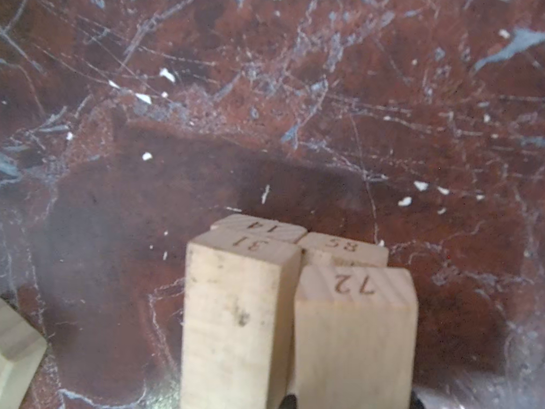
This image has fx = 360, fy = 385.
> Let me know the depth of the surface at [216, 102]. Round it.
The camera is 12 centimeters from the surface at [216, 102].
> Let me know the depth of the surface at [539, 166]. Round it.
The camera is 8 centimeters from the surface at [539, 166].
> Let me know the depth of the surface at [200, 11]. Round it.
The camera is 11 centimeters from the surface at [200, 11].
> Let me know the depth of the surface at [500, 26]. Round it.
The camera is 8 centimeters from the surface at [500, 26].
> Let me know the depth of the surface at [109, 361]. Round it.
The camera is 16 centimeters from the surface at [109, 361].
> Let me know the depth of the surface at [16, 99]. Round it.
The camera is 15 centimeters from the surface at [16, 99].
